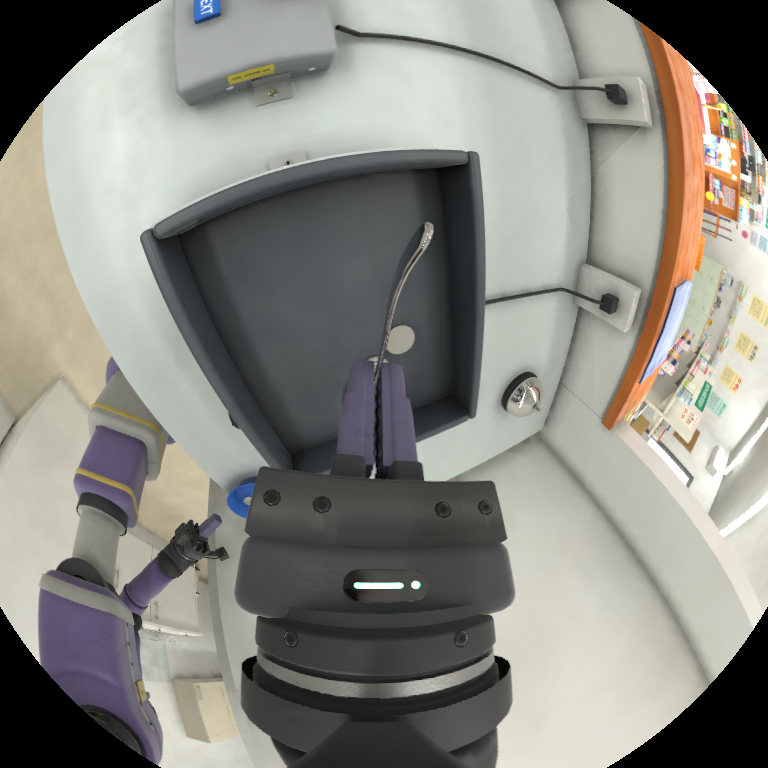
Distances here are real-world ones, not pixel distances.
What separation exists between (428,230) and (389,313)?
0.031 metres

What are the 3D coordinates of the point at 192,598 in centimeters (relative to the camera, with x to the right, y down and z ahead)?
(-185.8, 208.2, 151.0)

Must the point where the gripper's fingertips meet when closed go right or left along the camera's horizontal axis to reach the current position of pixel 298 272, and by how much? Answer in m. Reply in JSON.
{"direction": "left", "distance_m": 0.044}

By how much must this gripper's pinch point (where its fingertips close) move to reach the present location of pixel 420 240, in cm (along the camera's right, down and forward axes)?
(1.3, -2.9, -7.5)

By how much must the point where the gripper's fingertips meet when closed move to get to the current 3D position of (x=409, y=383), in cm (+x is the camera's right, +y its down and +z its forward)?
(2.5, 0.4, 8.5)

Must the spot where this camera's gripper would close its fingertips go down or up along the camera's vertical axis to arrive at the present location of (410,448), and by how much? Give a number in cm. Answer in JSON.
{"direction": "down", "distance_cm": 2.7}

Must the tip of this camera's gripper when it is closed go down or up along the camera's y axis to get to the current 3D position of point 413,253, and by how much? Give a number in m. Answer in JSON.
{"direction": "up", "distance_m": 0.026}

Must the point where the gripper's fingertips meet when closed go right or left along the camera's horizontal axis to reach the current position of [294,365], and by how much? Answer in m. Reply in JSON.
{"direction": "left", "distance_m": 0.055}

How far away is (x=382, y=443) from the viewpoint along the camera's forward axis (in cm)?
9.1

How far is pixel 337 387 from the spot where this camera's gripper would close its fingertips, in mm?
70

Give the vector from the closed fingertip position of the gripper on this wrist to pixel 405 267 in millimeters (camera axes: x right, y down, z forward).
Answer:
(10, -24, -68)

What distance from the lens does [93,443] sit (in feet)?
0.990

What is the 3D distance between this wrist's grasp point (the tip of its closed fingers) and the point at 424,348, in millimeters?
81

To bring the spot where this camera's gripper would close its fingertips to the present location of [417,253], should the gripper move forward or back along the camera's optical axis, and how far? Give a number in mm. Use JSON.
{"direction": "back", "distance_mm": 73}

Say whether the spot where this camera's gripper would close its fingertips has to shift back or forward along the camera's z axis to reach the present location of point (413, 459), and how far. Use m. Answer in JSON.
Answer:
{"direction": "back", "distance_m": 0.043}

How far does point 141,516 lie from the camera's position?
138.2cm

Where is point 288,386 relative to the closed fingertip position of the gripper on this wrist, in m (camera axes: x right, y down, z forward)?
(-0.062, 0.007, 0.048)

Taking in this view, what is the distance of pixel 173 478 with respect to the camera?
4.276 ft
